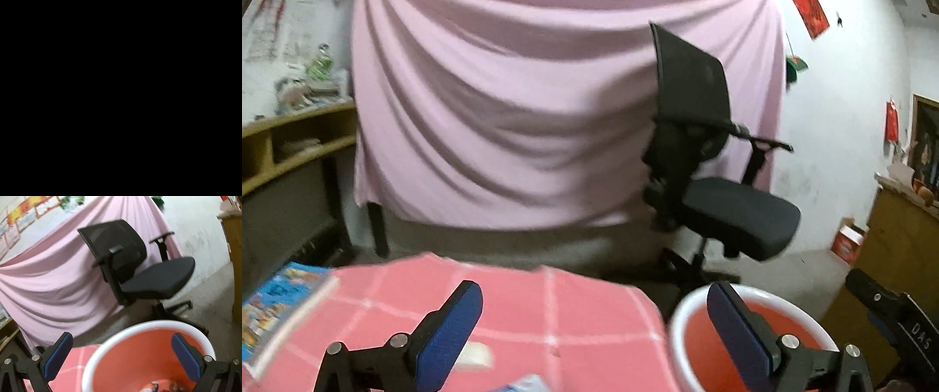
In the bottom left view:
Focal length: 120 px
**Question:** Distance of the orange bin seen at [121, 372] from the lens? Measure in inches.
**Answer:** It's roughly 11.6 inches from the lens.

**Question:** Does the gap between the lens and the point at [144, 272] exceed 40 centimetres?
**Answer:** Yes.

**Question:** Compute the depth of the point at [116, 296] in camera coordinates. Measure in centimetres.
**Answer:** 61.1 centimetres from the camera.

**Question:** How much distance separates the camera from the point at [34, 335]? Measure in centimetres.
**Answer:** 86.8 centimetres from the camera.

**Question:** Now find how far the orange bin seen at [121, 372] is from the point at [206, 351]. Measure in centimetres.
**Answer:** I'd say 24.6 centimetres.

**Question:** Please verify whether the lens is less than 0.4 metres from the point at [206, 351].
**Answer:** Yes.

